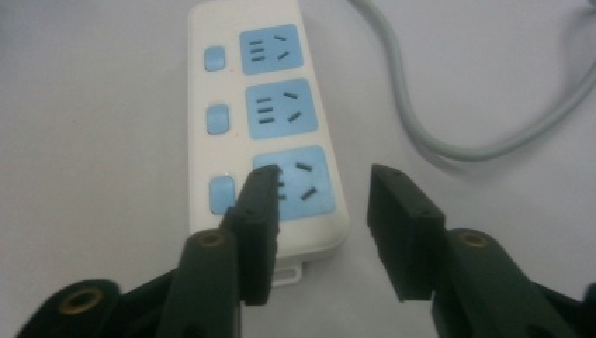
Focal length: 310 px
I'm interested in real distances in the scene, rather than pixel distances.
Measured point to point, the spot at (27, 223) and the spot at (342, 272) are 17.5 cm apart.
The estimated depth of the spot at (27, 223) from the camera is 16.9 cm.
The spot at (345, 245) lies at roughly 15.7 cm from the camera.
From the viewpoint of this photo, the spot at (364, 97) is 19.4 cm away.
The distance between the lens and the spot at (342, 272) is 15.2 cm.
